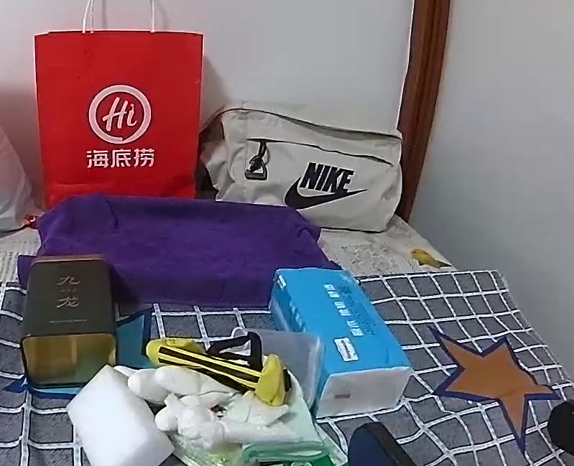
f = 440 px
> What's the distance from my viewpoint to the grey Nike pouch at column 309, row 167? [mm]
Around 679 mm.
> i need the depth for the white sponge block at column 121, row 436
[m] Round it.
Around 0.25 m.
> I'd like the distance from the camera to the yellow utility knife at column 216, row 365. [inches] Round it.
Around 12 in.
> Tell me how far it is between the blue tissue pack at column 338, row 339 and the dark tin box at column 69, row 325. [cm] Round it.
Around 23 cm.
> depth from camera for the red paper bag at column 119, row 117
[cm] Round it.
Around 56 cm.
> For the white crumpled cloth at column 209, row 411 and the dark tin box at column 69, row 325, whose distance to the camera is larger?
The dark tin box.
